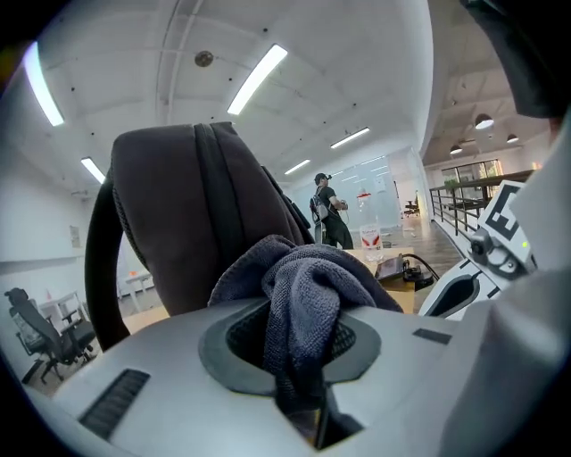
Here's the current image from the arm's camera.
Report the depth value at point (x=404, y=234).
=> 2.94 m.
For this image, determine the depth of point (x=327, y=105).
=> 2.77 m.
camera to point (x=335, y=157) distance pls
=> 4.74 m.
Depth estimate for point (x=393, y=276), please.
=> 0.31 m.
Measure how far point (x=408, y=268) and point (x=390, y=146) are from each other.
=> 5.19 m.
